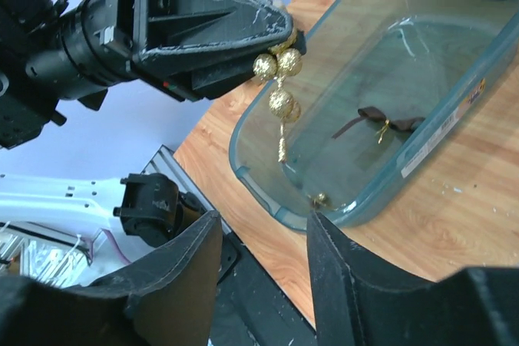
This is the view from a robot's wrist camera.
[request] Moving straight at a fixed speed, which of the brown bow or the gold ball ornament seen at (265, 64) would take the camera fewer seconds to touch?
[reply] The gold ball ornament
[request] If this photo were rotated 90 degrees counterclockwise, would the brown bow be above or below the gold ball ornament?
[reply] Above
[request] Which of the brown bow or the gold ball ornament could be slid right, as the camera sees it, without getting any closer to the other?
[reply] The brown bow
